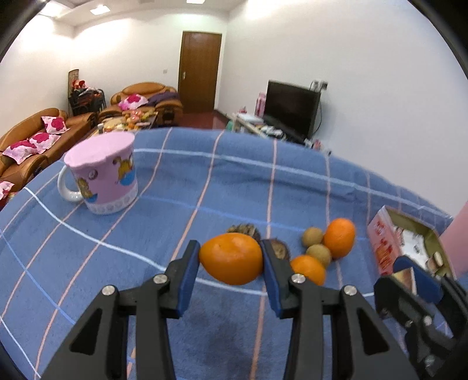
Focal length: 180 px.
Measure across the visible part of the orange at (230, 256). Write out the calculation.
Actual size ≈ 3.3 cm
Edge pixels: (230, 232), (230, 285)
Size in the image = 285 − 232 = 53 px
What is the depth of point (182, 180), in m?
0.255
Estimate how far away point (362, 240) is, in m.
0.204
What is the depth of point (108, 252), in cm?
14.9
